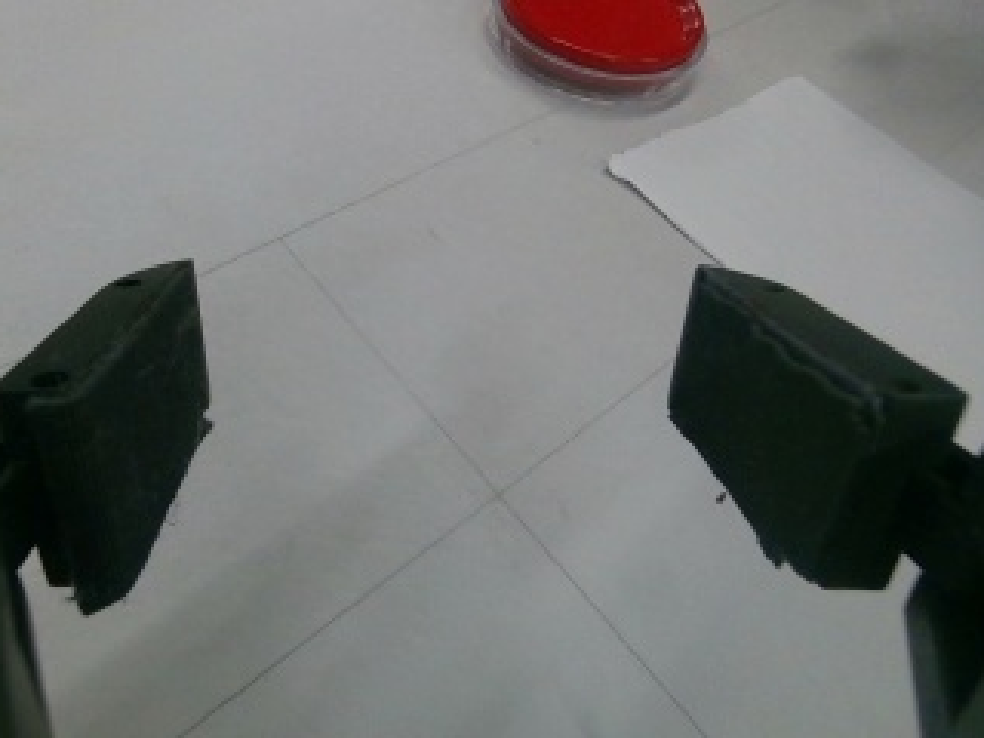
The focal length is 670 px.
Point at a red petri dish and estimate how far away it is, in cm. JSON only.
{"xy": [610, 50], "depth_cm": 23.0}
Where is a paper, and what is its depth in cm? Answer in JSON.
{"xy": [810, 204], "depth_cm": 21.8}
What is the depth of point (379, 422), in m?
0.159
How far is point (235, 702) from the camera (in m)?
0.124
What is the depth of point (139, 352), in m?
0.084
